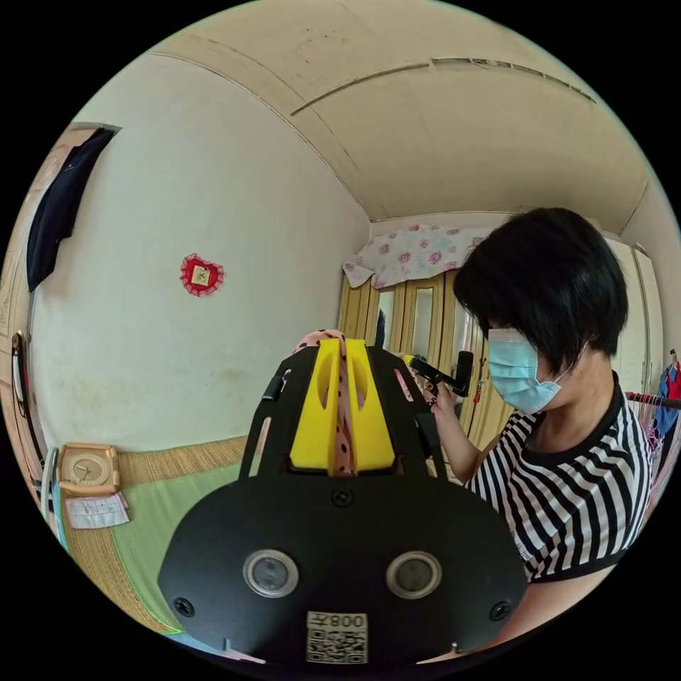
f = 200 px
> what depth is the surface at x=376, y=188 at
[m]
The surface at x=376, y=188 sits about 2.194 metres away.
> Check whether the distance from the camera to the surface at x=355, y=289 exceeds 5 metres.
no
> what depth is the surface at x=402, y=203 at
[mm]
The surface at x=402, y=203 sits about 2403 millimetres away.
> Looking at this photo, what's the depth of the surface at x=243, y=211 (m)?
That's 1.194 metres.
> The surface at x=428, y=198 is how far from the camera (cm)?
218.1 centimetres.
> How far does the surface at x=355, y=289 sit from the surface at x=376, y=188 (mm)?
1514 millimetres
